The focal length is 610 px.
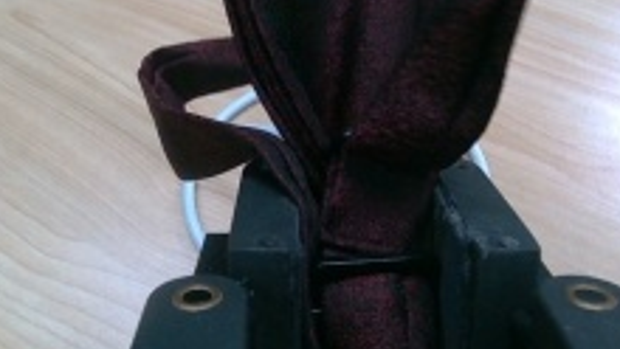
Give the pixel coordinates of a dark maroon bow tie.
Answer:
(376, 15)

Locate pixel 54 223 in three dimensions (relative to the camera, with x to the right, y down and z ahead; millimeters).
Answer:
(-111, 22, 267)

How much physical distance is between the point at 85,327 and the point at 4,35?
197mm

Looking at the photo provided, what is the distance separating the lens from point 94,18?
1.159 ft

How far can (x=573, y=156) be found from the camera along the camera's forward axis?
0.285 metres

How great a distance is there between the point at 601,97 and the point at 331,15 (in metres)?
0.259

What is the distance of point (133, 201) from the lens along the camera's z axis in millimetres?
273

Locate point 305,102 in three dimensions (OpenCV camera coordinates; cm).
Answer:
(-0.1, -1.1, 9.5)

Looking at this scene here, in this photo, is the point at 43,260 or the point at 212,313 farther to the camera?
the point at 43,260

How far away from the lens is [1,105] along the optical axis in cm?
31.2

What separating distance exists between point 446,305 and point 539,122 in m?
0.236

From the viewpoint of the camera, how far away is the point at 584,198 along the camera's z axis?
10.67 inches

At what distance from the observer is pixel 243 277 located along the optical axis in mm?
77

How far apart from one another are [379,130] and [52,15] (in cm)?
32.3

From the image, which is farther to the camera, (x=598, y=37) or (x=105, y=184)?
(x=598, y=37)

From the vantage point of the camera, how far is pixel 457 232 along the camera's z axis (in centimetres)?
8.2

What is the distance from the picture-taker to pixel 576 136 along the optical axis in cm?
29.3

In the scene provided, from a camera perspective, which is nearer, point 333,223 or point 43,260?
point 333,223
